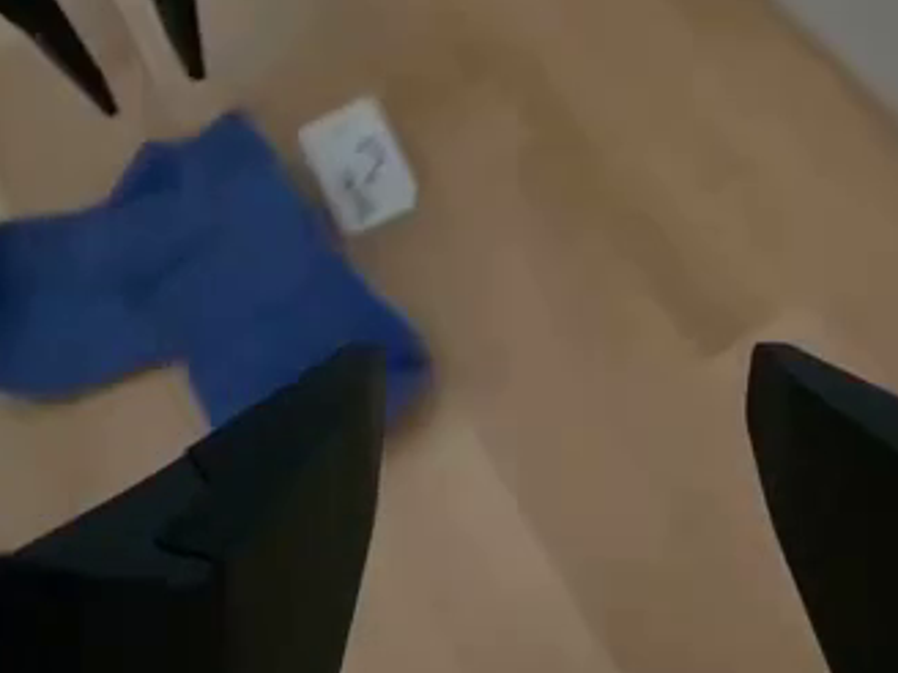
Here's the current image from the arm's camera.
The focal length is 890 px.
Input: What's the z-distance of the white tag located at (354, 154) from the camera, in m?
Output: 0.389 m
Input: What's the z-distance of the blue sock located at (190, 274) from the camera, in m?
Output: 0.348 m
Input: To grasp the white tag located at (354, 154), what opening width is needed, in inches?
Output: 1.4 in
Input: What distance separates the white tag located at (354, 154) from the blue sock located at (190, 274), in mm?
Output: 88 mm
